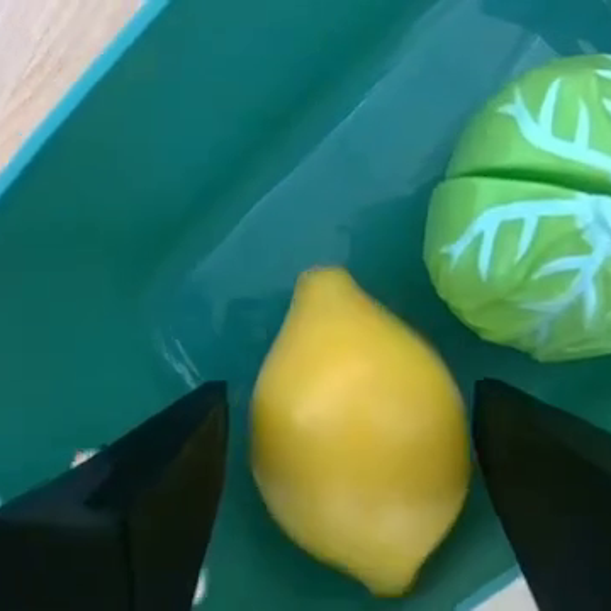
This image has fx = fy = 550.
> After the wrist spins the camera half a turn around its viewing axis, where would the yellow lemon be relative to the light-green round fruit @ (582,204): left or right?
Right
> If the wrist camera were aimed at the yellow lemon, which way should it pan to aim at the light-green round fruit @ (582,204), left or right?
Right
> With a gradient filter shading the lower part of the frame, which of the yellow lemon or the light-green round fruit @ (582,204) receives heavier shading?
The yellow lemon
